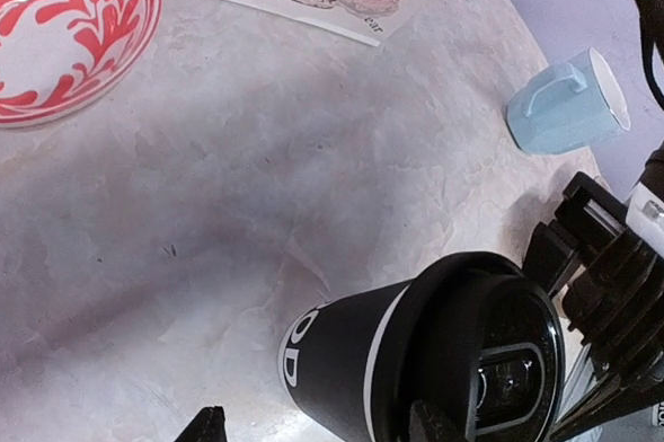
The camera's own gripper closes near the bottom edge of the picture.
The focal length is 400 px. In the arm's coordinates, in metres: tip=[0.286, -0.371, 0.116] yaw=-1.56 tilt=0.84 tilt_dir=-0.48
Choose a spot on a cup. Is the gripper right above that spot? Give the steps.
Cup: pixel (572, 107)
Spot straight below the gripper: (218, 380)
Gap right in the picture ≈ 0.263 m
Gap up in the picture ≈ 0.192 m
Picture right, in the arm's axes = (cos(yaw), sin(yaw)) = (cos(-1.56), sin(-1.56)) = (0.011, -1.000)
Picture up, in the arm's axes = (-sin(yaw), cos(yaw)) = (1.000, 0.011)
Move = gap right · picture right + gap up · picture up = 0.263 · (0.011, -1.000) + 0.192 · (1.000, 0.011) = (0.195, -0.261) m
Target = tip + move = (0.286, -0.371) + (0.195, -0.261) = (0.481, -0.632) m
Distance to move = √(0.195² + (-0.261)²) = 0.326 m
Lined up (within 0.02 m)? 0.326 ≥ 0.02, so no
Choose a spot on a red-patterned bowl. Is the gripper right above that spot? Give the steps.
Red-patterned bowl: pixel (50, 29)
Spot straight below the gripper: (218, 380)
Gap right in the picture ≈ -0.110 m
Gap up in the picture ≈ 0.168 m
Picture right, in the arm's axes = (cos(yaw), sin(yaw)) = (cos(-1.56), sin(-1.56)) = (0.011, -1.000)
Picture up, in the arm's axes = (-sin(yaw), cos(yaw)) = (1.000, 0.011)
Move = gap right · picture right + gap up · picture up = -0.110 · (0.011, -1.000) + 0.168 · (1.000, 0.011) = (0.167, 0.112) m
Target = tip + move = (0.286, -0.371) + (0.167, 0.112) = (0.453, -0.259) m
Distance to move = √(0.167² + 0.112²) = 0.201 m
Lined up (within 0.02 m)? 0.201 ≥ 0.02, so no
